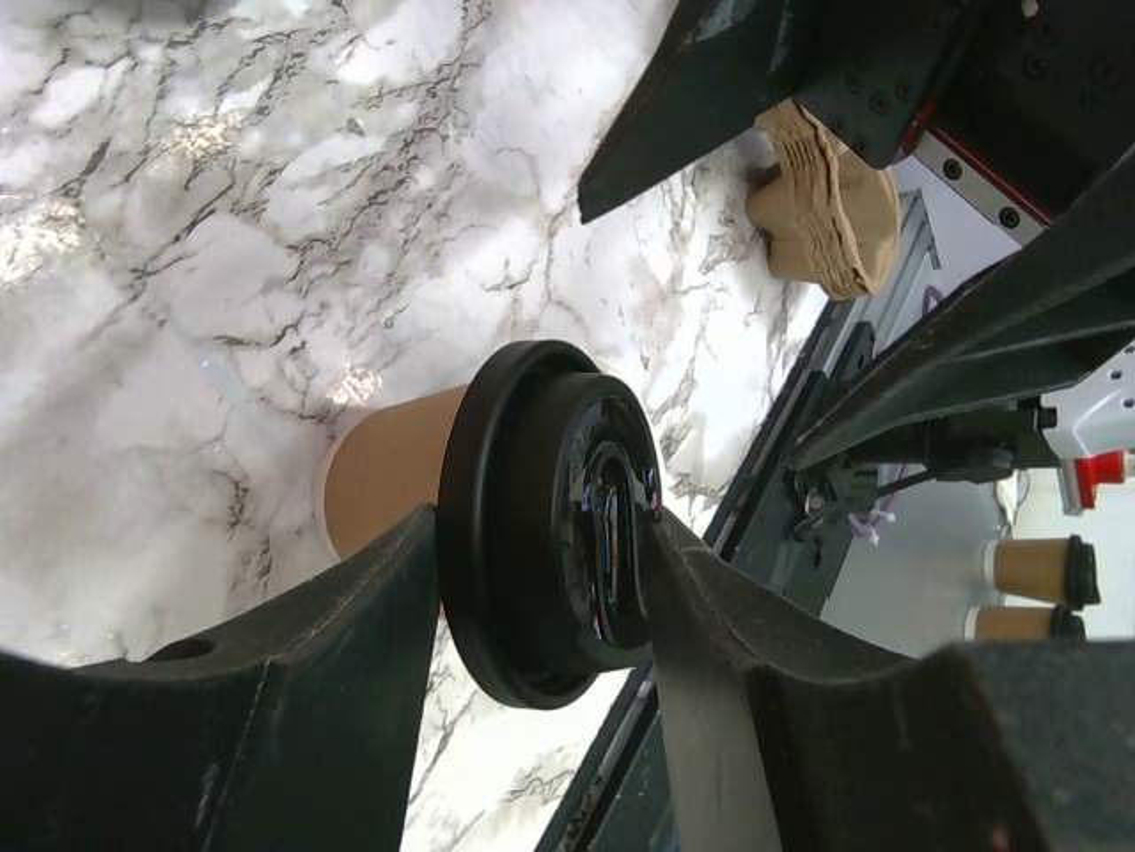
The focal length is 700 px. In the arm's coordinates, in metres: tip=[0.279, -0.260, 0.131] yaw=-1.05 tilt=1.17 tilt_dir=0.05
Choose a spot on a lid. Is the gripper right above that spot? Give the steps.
Lid: pixel (532, 462)
Spot straight below the gripper: (542, 522)
Gap right in the image ≈ -0.007 m
Gap up in the image ≈ 0.012 m
Image right, in the arm's axes = (cos(yaw), sin(yaw)) = (cos(-1.05), sin(-1.05)) = (0.498, -0.867)
Image up, in the arm's axes = (-sin(yaw), cos(yaw)) = (0.867, 0.498)
Move = gap right · image right + gap up · image up = -0.007 · (0.498, -0.867) + 0.012 · (0.867, 0.498) = (0.007, 0.012) m
Target = tip + move = (0.279, -0.260) + (0.007, 0.012) = (0.286, -0.248) m
Length of the move = √(0.007² + 0.012²) = 0.014 m
Lined up (within 0.02 m)? 0.014 < 0.02, so yes
